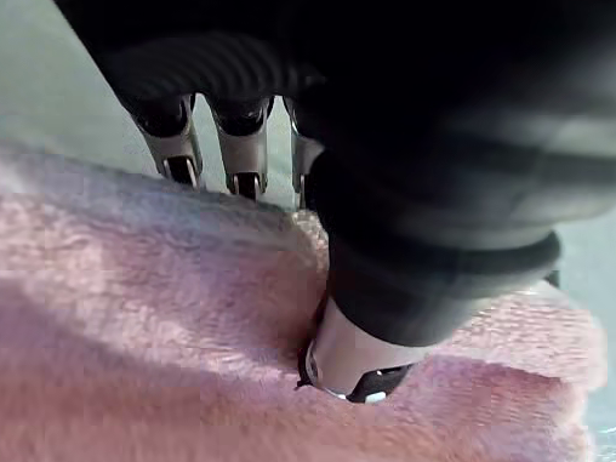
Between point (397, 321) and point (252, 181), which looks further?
point (252, 181)

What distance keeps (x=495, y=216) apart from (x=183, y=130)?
0.339 ft

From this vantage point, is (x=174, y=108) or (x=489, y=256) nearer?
(x=489, y=256)

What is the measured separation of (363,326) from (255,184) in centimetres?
7.7

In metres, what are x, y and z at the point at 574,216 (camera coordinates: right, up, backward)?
(0.050, 0.002, -0.072)

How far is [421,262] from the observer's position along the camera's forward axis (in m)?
0.074

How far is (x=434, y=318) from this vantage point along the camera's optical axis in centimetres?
8.7

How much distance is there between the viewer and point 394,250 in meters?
0.075

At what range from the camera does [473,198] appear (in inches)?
2.49

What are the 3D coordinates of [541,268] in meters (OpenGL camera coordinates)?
(0.048, -0.008, -0.079)

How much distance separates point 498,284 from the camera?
76 mm

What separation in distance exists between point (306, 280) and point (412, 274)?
0.182 ft

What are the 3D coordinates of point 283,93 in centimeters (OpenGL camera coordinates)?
(-0.6, 3.0, -8.5)

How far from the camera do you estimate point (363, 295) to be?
0.087m

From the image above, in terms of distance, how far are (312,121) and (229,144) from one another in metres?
0.073

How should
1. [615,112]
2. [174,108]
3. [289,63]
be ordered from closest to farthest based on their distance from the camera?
[615,112] < [289,63] < [174,108]

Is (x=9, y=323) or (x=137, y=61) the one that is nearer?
(x=137, y=61)

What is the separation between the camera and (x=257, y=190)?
0.149 meters

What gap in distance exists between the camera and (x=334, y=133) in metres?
0.071

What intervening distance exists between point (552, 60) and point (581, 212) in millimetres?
35

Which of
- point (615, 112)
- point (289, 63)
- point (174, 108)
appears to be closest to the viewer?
point (615, 112)

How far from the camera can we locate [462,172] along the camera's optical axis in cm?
6.0

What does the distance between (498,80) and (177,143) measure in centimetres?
10.8
